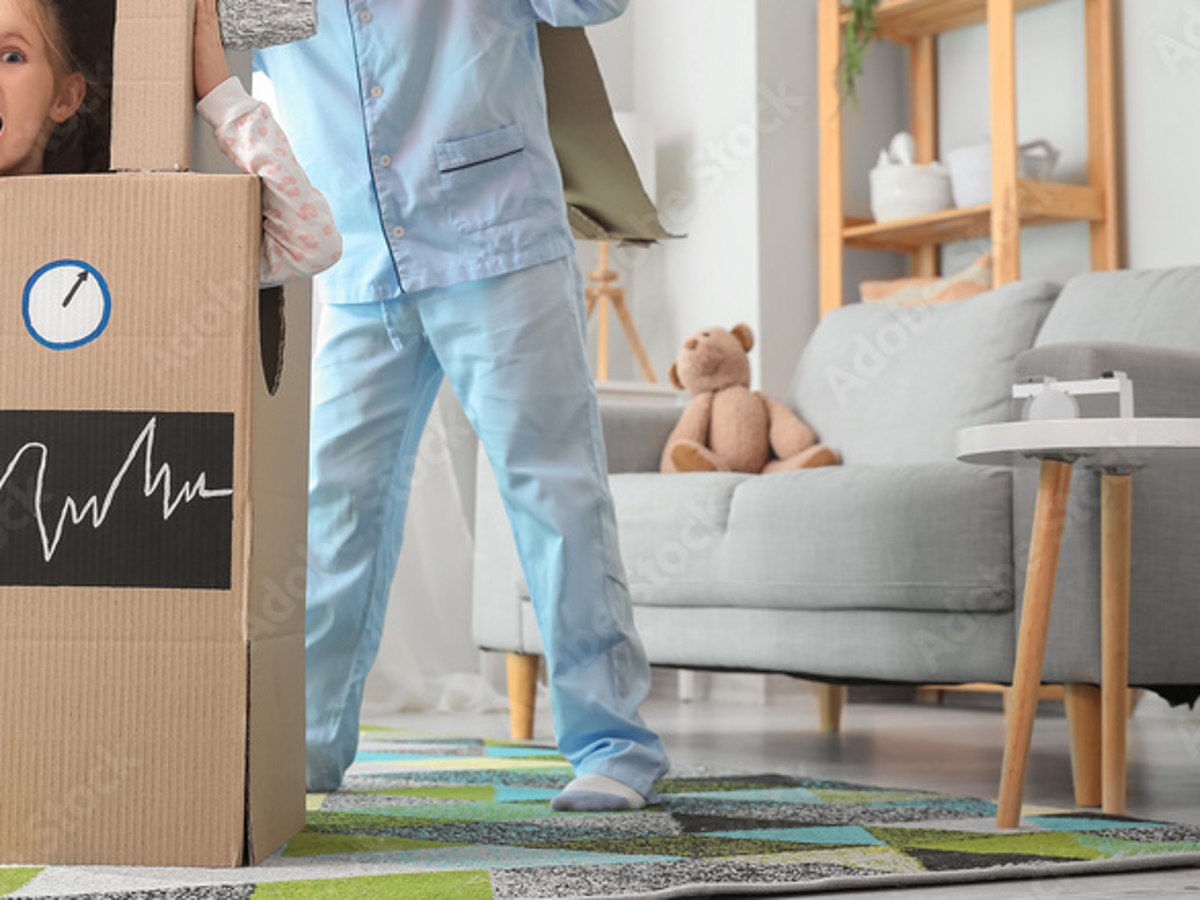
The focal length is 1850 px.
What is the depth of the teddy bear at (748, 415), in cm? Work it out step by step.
Edges: (660, 461), (841, 461)
Actual size: about 29.1 cm
Size in pixels = 841 - 660 = 181 px
Depth = focal length * actual size / size in pixels = 1850 * 29.1 / 181 = 297.4 cm
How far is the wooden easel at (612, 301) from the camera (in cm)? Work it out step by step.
Edges: (598, 241), (648, 383)
Actual size: about 31.8 cm
Size in pixels = sqrt((648 - 598)^2 + (383 - 241)^2) = 151 px
Depth = focal length * actual size / size in pixels = 1850 * 31.8 / 151 = 389.6 cm
